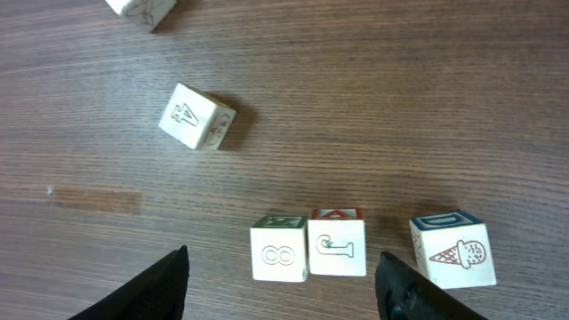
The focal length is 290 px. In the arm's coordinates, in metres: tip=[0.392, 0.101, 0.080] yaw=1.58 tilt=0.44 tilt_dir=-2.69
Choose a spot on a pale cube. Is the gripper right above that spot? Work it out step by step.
Pale cube: pixel (279, 260)
Spot straight below the gripper: (307, 215)
Error right in the picture ≈ -0.013 m
Error up in the picture ≈ -0.022 m
Picture right, in the arm's axes = (cos(yaw), sin(yaw)) = (cos(1.58), sin(1.58)) = (-0.009, 1.000)
Picture up, in the arm's axes = (-sin(yaw), cos(yaw)) = (-1.000, -0.009)
Move = error right × picture right + error up × picture up = -0.013 × (-0.009, 1.000) + (-0.022) × (-1.000, -0.009) = (0.022, -0.013) m
New position = tip + move = (0.392, 0.101) + (0.022, -0.013) = (0.414, 0.088) m
Length of the move = √(0.022² + (-0.013)²) = 0.026 m
Lined up (within 0.02 m)? 0.026 ≥ 0.02, so no
